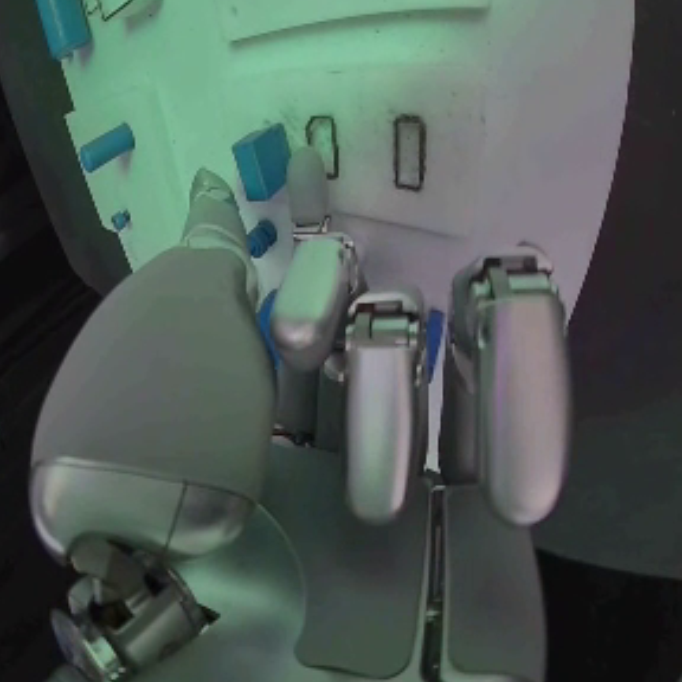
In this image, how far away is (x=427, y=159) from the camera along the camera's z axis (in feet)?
0.376

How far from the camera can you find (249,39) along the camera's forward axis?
0.114 m

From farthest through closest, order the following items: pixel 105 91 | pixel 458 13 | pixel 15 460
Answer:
pixel 15 460, pixel 105 91, pixel 458 13

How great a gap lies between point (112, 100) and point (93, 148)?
40 millimetres

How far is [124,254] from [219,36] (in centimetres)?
22.8

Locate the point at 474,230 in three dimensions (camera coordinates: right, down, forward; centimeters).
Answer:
(5.7, -3.4, 13.0)

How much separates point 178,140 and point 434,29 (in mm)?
152

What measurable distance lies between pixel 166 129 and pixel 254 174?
0.302 feet

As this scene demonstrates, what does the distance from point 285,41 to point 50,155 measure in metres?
0.338

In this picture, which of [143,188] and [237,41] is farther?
[143,188]

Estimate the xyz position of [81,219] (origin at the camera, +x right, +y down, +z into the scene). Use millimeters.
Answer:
(-291, -102, 277)

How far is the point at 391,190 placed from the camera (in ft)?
0.415

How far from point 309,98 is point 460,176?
66 mm

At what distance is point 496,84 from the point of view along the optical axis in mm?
95

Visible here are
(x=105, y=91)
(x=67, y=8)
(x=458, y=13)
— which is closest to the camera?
(x=458, y=13)

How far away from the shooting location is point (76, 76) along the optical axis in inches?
6.36

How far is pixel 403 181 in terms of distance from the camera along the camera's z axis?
12.3 cm

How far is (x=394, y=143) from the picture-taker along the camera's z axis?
11.5cm

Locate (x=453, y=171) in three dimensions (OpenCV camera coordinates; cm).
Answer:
(4.4, -4.8, 11.4)

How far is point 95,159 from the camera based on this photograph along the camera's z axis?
146 mm

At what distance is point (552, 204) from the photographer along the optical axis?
11.1cm

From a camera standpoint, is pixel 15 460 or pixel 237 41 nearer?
pixel 237 41

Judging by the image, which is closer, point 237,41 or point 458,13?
point 458,13
